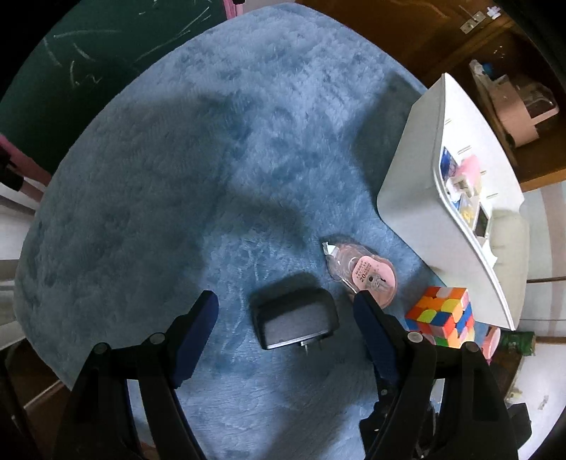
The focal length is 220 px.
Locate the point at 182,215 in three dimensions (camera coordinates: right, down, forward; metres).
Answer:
(-0.072, -0.015, 0.143)

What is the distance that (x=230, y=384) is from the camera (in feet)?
0.443

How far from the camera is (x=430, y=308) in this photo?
0.551ft

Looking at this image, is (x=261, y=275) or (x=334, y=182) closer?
(x=261, y=275)

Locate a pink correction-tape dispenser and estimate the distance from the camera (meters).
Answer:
(364, 270), 0.158 meters

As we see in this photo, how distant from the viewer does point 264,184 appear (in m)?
0.162

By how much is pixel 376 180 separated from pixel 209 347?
0.671 feet

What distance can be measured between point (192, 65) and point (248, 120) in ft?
0.332

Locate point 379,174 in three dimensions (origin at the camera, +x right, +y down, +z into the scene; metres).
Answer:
(0.095, -0.062, 0.195)

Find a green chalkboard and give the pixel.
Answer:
[70, 53]

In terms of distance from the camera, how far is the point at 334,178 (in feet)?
0.587

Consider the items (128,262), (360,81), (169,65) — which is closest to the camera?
(128,262)

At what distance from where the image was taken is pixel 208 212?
0.487 feet

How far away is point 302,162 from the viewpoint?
0.568ft

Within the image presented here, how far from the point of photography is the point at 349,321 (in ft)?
0.548

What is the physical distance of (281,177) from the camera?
0.166m

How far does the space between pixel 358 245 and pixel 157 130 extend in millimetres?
190

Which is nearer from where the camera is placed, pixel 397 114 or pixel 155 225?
pixel 155 225

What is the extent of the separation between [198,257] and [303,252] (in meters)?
0.077

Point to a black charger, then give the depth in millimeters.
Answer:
[295,318], 134 millimeters
